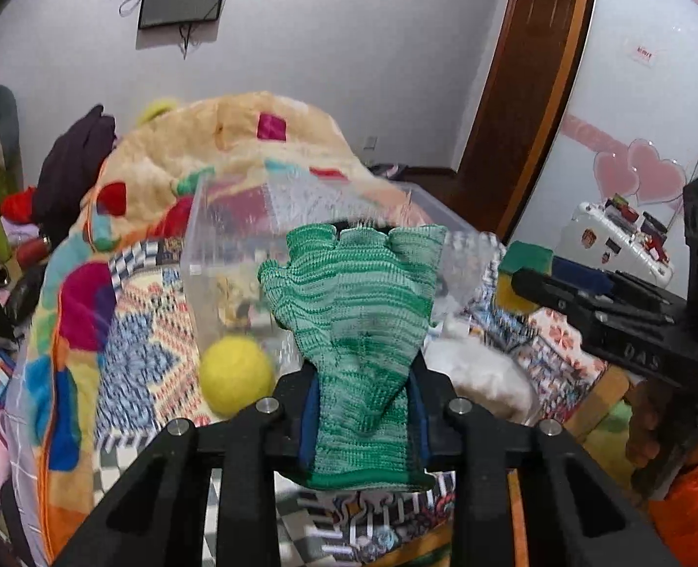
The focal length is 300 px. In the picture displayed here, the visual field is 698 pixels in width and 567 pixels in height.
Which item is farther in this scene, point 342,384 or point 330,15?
point 330,15

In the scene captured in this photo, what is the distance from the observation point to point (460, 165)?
2151mm

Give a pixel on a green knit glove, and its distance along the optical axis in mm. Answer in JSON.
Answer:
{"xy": [361, 310], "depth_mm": 102}

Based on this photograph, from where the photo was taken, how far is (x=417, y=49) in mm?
1415

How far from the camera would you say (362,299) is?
10.3cm

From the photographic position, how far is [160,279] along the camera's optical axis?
242 mm

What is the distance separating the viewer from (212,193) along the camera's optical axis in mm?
269

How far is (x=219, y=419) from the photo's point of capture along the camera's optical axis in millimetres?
158

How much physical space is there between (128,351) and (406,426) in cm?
20.0

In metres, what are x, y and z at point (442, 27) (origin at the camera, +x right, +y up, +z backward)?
(0.567, 1.631, -1.335)

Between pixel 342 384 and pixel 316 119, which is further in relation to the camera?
pixel 316 119

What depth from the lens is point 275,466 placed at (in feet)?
0.217

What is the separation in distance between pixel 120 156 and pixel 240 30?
98.0cm

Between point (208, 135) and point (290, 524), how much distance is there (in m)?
0.762

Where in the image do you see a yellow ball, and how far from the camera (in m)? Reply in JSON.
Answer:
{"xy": [237, 377], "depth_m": 0.150}

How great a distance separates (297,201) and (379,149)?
5.550 feet

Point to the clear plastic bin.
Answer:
(202, 251)

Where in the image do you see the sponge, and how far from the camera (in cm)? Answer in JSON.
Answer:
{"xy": [530, 255], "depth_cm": 17.6}

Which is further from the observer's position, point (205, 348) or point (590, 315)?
point (205, 348)

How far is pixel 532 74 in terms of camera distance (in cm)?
133.3

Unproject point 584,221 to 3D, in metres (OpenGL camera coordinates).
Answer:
(0.642, 0.166, -0.627)
